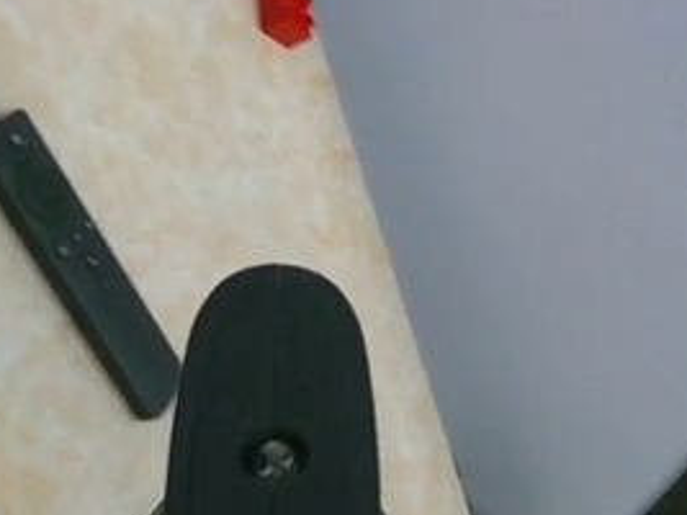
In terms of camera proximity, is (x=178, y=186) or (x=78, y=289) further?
(x=178, y=186)

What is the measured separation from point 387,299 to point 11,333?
0.35 metres

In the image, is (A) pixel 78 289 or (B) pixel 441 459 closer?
(A) pixel 78 289

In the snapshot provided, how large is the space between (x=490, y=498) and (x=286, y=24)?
38.6 cm

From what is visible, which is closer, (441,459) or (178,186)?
(178,186)

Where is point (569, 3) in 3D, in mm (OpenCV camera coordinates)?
(147, -165, 763)

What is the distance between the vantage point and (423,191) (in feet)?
2.72

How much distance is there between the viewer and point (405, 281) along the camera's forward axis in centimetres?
84.9

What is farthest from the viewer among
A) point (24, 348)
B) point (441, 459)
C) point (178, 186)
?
point (441, 459)

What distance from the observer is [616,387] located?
790mm

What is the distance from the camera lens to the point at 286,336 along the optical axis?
92mm

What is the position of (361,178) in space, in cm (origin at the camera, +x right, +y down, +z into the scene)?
(1.1, -5.2, 77.8)

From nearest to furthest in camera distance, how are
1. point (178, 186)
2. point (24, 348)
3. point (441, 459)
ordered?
point (24, 348) → point (178, 186) → point (441, 459)

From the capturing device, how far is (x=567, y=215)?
0.79m

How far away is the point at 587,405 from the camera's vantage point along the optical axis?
0.80 metres

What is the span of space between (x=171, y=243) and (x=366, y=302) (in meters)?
0.19

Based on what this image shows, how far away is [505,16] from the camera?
783 mm

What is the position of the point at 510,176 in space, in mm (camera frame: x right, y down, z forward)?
(115, -55, 799)

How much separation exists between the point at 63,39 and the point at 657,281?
1.406 feet

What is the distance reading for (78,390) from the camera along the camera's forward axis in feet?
1.60

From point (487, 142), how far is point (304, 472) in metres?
0.73

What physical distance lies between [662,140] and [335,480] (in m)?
0.70

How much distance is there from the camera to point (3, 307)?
46.4cm
